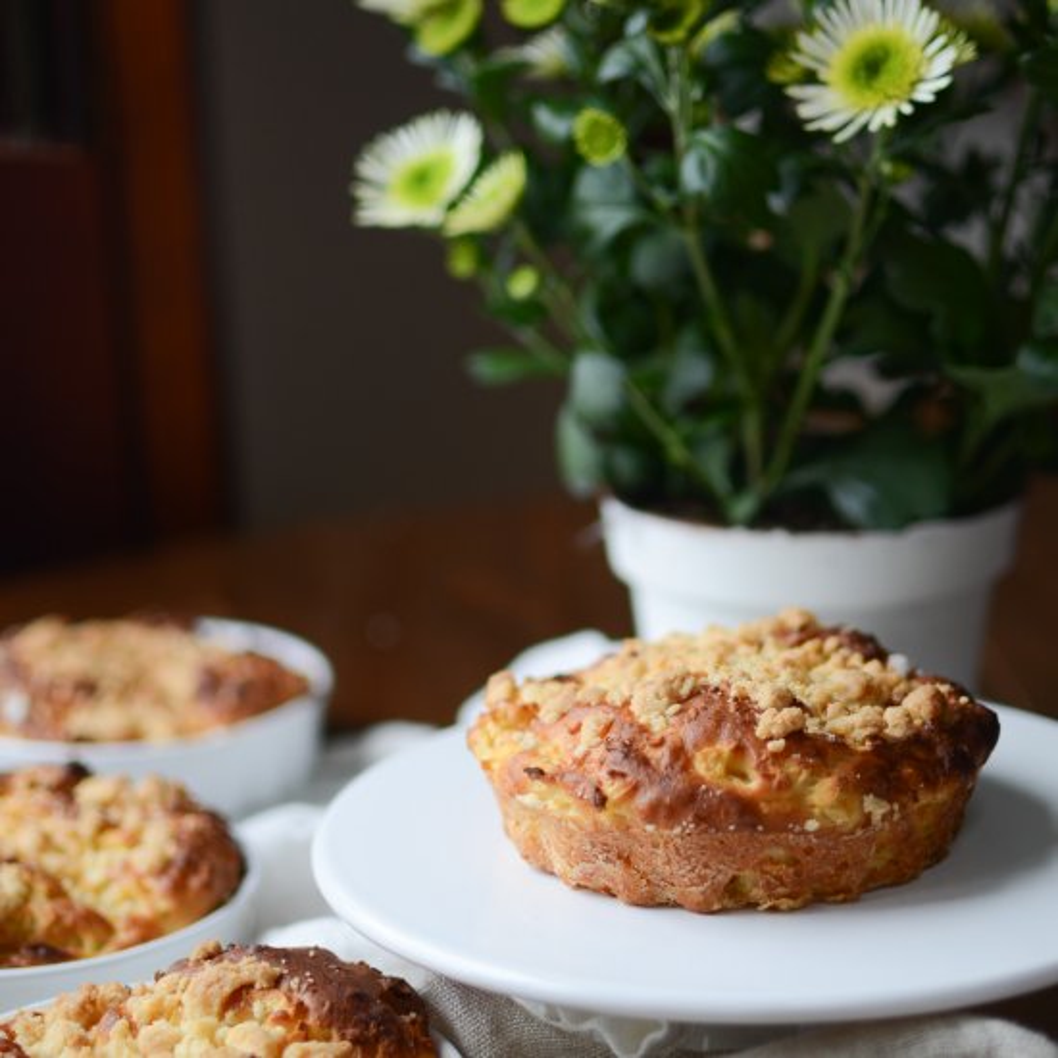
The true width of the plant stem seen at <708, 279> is 0.5 cm.
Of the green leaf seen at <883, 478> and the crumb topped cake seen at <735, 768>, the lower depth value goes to the crumb topped cake.
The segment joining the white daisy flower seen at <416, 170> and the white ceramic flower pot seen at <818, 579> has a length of 17.1 cm.
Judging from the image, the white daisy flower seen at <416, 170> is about 4.6 cm long.
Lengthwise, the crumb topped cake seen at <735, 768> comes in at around 12.1 cm.
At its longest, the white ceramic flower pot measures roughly 11.5 cm.
